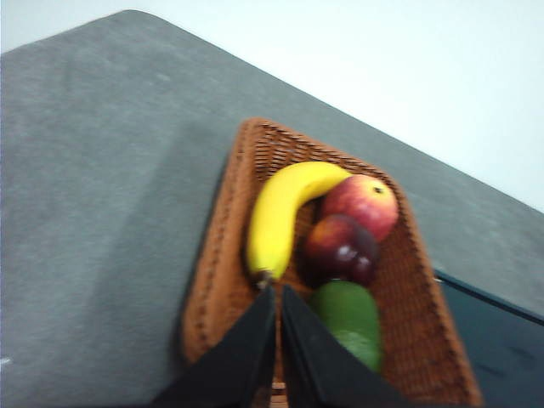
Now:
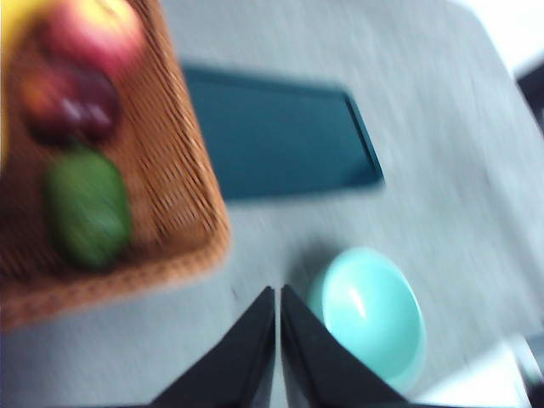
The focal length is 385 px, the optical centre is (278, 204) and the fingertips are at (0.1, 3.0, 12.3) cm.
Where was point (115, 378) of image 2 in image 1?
out of view
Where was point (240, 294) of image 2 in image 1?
out of view
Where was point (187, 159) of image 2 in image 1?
[434, 329]
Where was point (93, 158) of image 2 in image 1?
[358, 288]
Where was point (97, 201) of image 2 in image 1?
[359, 319]
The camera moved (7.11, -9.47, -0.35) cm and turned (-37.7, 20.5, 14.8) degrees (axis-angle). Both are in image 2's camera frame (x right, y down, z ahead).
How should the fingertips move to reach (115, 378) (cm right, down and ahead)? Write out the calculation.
In image 1: out of view, so can't triangulate
Depth ~ 27.0 cm
Right of the camera = (x - centre x) * depth / focal length = (115 - 278) * 27.0 / 385 = -11.4 cm
Down from the camera = (y - centre y) * depth / focal length = (378 - 204) * 27.0 / 385 = 12.2 cm
Offset = (right, down, depth) - fingertips = (-11.4, 12.2, 27.0) - (0.1, 3.0, 12.3) = (-11.5, 9.2, 14.7) cm
Between the fingers? no
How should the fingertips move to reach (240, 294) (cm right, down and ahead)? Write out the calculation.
In image 1: out of view, so can't triangulate
Depth ~ 34.6 cm
Right of the camera = (x - centre x) * depth / focal length = (240 - 278) * 34.6 / 385 = -3.4 cm
Down from the camera = (y - centre y) * depth / focal length = (294 - 204) * 34.6 / 385 = 8.1 cm
Offset = (right, down, depth) - fingertips = (-3.4, 8.1, 34.6) - (0.1, 3.0, 12.3) = (-3.5, 5.1, 22.3) cm
Between the fingers? no
